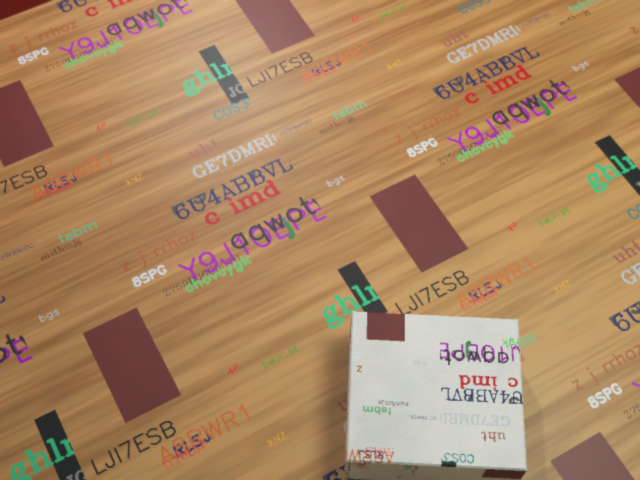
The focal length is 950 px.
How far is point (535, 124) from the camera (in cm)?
54.8
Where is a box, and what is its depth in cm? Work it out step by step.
Location: (434, 398)
Opposite edges: (347, 395), (522, 401)
Apparent size = sqrt((522 - 347)^2 + (401 - 395)^2) = 175 px
Real size ≈ 8.0 cm
Depth = focal length * real size / apparent size = 950 * 8.0 / 175 = 43.4 cm
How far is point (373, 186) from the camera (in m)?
0.526
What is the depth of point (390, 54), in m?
0.572
